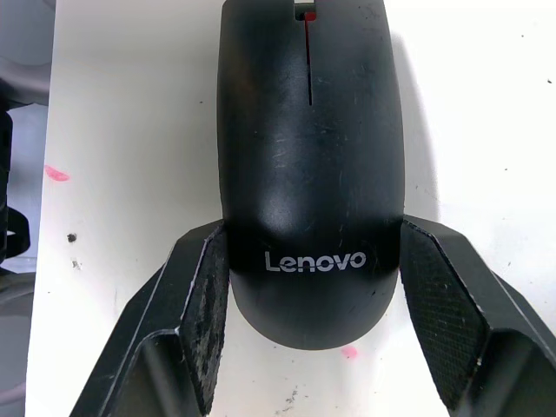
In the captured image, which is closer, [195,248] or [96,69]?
[195,248]

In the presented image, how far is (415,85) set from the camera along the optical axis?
0.423 ft

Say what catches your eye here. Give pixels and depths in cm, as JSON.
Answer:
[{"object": "mouse cover", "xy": [309, 165], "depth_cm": 8.5}]

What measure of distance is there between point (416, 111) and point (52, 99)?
14.1 centimetres

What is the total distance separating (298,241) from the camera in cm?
8.4

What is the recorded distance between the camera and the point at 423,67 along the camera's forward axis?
0.129m

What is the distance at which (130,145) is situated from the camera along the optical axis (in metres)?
0.127

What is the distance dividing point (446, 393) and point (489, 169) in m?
0.093

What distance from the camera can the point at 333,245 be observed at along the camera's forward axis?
0.274 ft

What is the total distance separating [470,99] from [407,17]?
0.131ft

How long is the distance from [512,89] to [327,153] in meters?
0.096

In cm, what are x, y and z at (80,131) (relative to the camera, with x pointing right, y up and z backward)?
(-7.5, 2.7, -12.8)

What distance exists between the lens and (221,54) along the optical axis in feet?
0.332

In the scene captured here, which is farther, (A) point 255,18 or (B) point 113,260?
(B) point 113,260

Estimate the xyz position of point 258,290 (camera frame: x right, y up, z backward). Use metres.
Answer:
(-0.005, -0.023, -0.090)

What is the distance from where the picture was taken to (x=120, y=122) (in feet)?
0.419

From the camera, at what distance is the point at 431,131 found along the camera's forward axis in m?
0.129

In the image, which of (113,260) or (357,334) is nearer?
(357,334)
